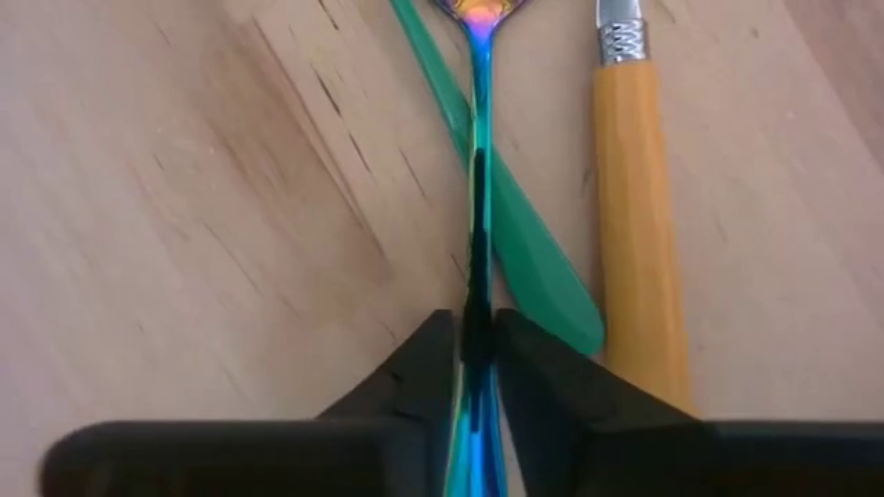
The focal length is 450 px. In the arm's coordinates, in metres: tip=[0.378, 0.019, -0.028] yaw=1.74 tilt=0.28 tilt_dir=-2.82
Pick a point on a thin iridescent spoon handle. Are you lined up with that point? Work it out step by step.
Thin iridescent spoon handle: pixel (475, 207)
Spot straight below the gripper: (480, 327)
Offset right in the image ≈ -0.002 m
Offset up in the image ≈ 0.029 m
Image right, in the arm's axes = (cos(yaw), sin(yaw)) = (cos(1.74), sin(1.74)) = (-0.168, 0.986)
Image up, in the arm's axes = (-sin(yaw), cos(yaw)) = (-0.986, -0.168)
Move = offset right · image right + offset up · image up = -0.002 · (-0.168, 0.986) + 0.029 · (-0.986, -0.168) = (-0.028, -0.007) m
New position = tip + move = (0.378, 0.019) + (-0.028, -0.007) = (0.350, 0.012) m
Length of the move = √((-0.028)² + (-0.007)²) = 0.029 m
Lined up (within 0.02 m)? 0.029 ≥ 0.02, so no
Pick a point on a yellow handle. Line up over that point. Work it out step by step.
Yellow handle: pixel (640, 220)
Spot straight below the gripper: (480, 327)
Offset right in the image ≈ 0.029 m
Offset up in the image ≈ 0.027 m
Image right, in the arm's axes = (cos(yaw), sin(yaw)) = (cos(1.74), sin(1.74)) = (-0.168, 0.986)
Image up, in the arm's axes = (-sin(yaw), cos(yaw)) = (-0.986, -0.168)
Move = offset right · image right + offset up · image up = 0.029 · (-0.168, 0.986) + 0.027 · (-0.986, -0.168) = (-0.031, 0.024) m
New position = tip + move = (0.378, 0.019) + (-0.031, 0.024) = (0.347, 0.043) m
Length of the move = √((-0.031)² + 0.024²) = 0.039 m
Lined up before the move (within 0.02 m)? 0.039 ≥ 0.02, so no
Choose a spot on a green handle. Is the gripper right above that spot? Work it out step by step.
Green handle: pixel (532, 262)
Spot straight below the gripper: (480, 327)
Offset right in the image ≈ 0.009 m
Offset up in the image ≈ 0.018 m
Image right, in the arm's axes = (cos(yaw), sin(yaw)) = (cos(1.74), sin(1.74)) = (-0.168, 0.986)
Image up, in the arm's axes = (-sin(yaw), cos(yaw)) = (-0.986, -0.168)
Move = offset right · image right + offset up · image up = 0.009 · (-0.168, 0.986) + 0.018 · (-0.986, -0.168) = (-0.019, 0.006) m
New position = tip + move = (0.378, 0.019) + (-0.019, 0.006) = (0.359, 0.025) m
Length of the move = √((-0.019)² + 0.006²) = 0.01992 m
Lined up (within 0.02 m)? 0.01992 < 0.02, so yes
